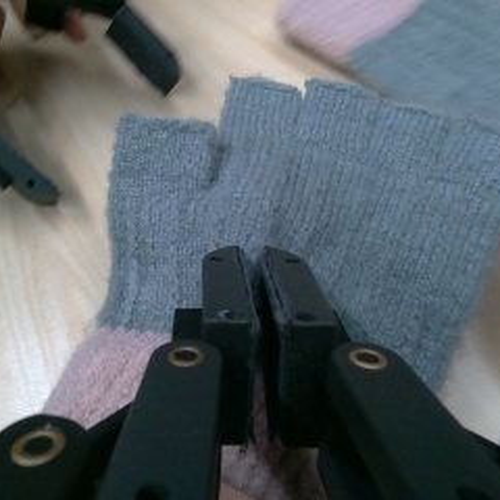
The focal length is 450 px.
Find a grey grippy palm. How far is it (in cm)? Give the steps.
Pixel: (373, 219)
Opposite edges: (285, 202), (490, 264)
Size in pixels = √((490 - 285)² + (264 - 202)²) = 214 px
Physical size ≈ 5.5 cm
Depth = focal length · physical size / size in pixels = 450 · 5.5 / 214 = 11.6 cm
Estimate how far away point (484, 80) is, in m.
0.196
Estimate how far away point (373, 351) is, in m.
0.069
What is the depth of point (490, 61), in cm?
20.1
